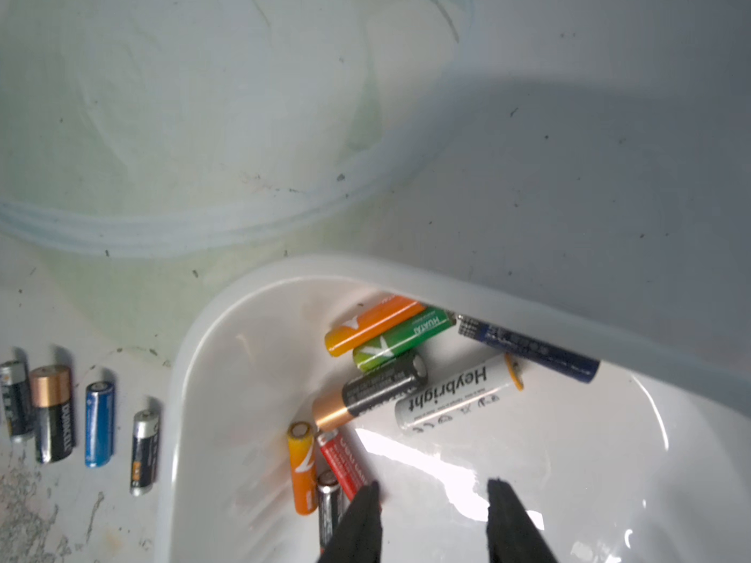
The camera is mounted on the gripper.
- The copper-and-black battery @ (52,377): left or right of the hand?
- Left
- what's the in-plane offset to the blue battery @ (496,337) from the tool tip's line
- 0.026m to the right, 0.016m up
- Distance from the jaw tips to the copper-and-black battery @ (52,377) along the approach axis?
- About 0.087m
- Depth reading at the blue battery @ (496,337)?
- About 0.128m
